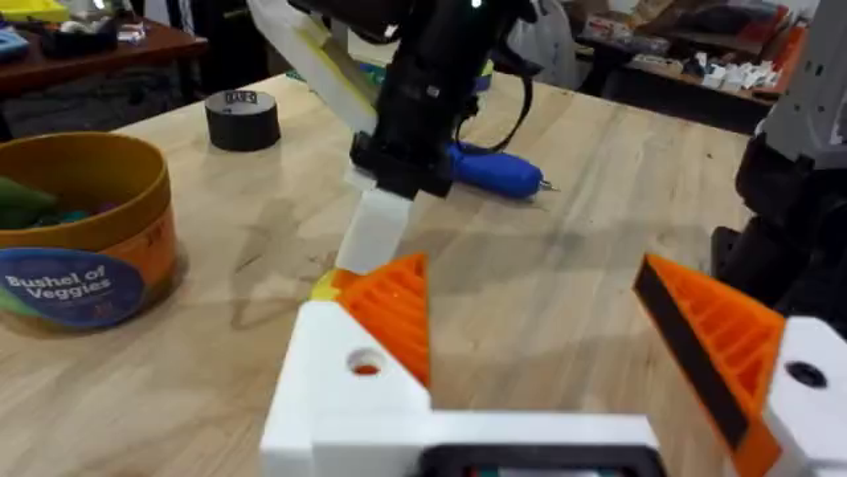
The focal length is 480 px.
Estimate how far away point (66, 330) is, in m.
0.348
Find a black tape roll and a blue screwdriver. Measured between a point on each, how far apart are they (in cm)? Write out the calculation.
Black tape roll: pixel (244, 119), depth ≈ 57.5 cm
Blue screwdriver: pixel (490, 168), depth ≈ 55.9 cm
Offset across the image ≈ 29.8 cm
Depth offset = 57.5 - 55.9 = 1.6 cm
Distance = √(offset across the image² + depth offset²) = √(29.8² + 1.6²) = 29.8 cm
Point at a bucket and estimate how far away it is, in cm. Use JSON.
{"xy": [91, 265], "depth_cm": 31.3}
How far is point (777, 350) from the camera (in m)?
0.153
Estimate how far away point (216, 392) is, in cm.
32.2
